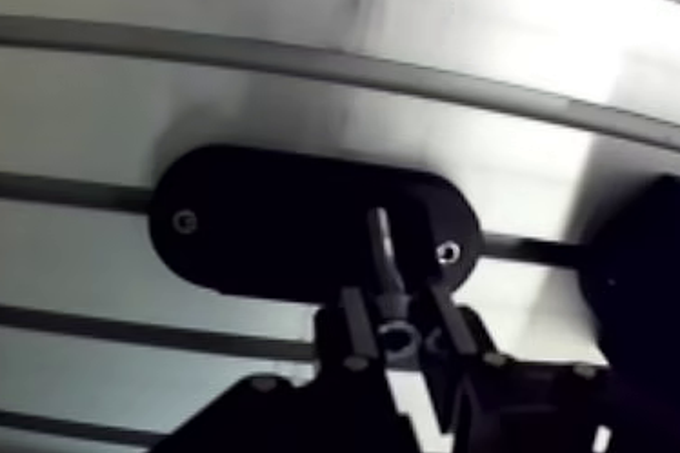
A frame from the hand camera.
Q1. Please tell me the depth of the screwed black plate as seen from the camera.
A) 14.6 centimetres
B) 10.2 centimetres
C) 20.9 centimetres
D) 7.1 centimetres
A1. C

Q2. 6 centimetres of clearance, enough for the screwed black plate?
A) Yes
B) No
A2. A

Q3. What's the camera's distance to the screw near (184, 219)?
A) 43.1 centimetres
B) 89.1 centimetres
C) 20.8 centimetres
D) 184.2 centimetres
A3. C

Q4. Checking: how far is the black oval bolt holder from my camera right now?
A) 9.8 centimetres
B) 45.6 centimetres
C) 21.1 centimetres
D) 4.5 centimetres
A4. C

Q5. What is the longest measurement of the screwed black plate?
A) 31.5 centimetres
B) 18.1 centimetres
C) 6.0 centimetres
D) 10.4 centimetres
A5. D

